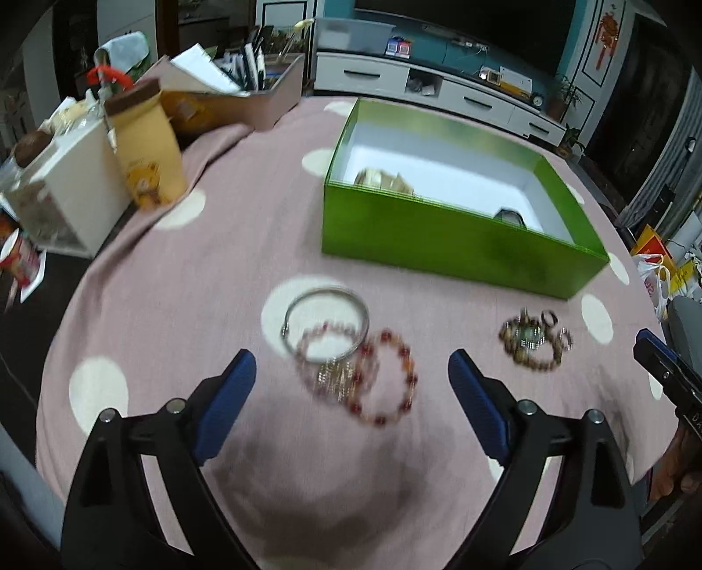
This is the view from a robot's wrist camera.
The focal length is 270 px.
Between point (250, 492) and point (299, 250), how far is it? Measure in inches. Use a full sentence.
The direct distance between point (299, 250) and point (250, 492) works out to 7.4 inches.
How far does point (207, 166) lie from the point of view of this shot? Measure in inches. Use a full sentence.
From the viewpoint of this photo, point (207, 166) is 11.2 inches away.
What's the camera's distance to point (497, 121)? Measure in inches. Use a full sentence.
The photo places point (497, 121) at a depth of 61.1 inches.
Which one is closer to the lens, point (370, 478) or point (299, 250), in this image? Use a full sentence.
Comparing point (370, 478) and point (299, 250), the smaller distance from the camera belongs to point (370, 478).
please estimate depth for point (357, 326)
Measure in inches. Use a full sentence.
The camera is separated from point (357, 326) by 7.5 inches.
Estimate the camera's range to point (250, 492). Measure in inches. Use a full sentence.
The camera's distance to point (250, 492) comes out to 4.5 inches.
Measure how far point (357, 326) and point (207, 166) are from each other. Measure in inches. Use a full sentence.
Point (357, 326) and point (207, 166) sit about 10.7 inches from each other.
Work out how far point (325, 367) is from the camera's viewpoint. Measure in inches. Use a full sentence.
The photo places point (325, 367) at a depth of 6.3 inches.
